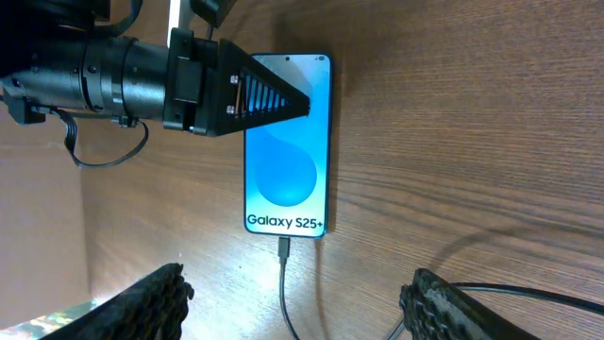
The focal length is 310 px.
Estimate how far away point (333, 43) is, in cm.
25.8
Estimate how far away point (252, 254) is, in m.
0.35
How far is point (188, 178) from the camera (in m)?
0.42
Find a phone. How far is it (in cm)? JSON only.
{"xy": [288, 145], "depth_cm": 27.2}
